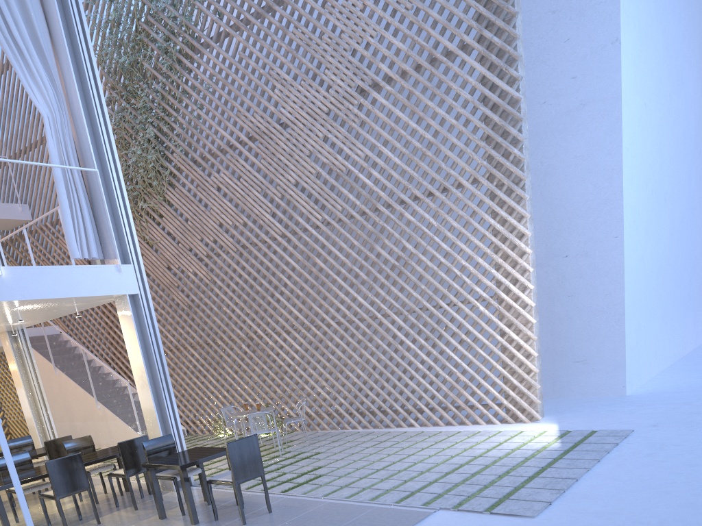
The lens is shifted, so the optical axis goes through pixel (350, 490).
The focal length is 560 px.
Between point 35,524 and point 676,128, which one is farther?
point 676,128

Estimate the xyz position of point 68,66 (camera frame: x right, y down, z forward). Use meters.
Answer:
(-1.51, -2.26, 3.02)

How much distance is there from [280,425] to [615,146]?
341 cm

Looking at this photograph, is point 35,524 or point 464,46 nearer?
point 35,524

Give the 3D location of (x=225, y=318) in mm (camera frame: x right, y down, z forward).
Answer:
(-1179, -1617, 5316)

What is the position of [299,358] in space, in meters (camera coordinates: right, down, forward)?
(-0.45, -1.16, 5.01)

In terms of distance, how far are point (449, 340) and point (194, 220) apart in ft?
8.91

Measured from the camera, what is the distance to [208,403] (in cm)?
588

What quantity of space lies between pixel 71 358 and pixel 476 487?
546 centimetres

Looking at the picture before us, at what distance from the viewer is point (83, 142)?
10.3ft

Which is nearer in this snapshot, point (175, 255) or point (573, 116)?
point (573, 116)

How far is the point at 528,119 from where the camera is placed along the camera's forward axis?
4.41 m

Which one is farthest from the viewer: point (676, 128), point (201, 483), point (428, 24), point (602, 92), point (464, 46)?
point (676, 128)

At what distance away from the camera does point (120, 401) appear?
20.1ft

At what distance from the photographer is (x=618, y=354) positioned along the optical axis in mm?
4521

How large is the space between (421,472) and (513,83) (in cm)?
257

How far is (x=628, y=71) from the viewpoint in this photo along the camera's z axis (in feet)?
13.4

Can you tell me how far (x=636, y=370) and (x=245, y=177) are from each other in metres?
3.67

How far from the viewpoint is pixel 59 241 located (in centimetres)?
625

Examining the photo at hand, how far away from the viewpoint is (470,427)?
4.27 metres

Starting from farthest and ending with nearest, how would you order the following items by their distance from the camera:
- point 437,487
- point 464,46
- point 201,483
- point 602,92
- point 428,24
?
point 428,24, point 602,92, point 464,46, point 201,483, point 437,487

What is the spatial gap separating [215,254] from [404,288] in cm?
202

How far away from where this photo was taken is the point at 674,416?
143 inches
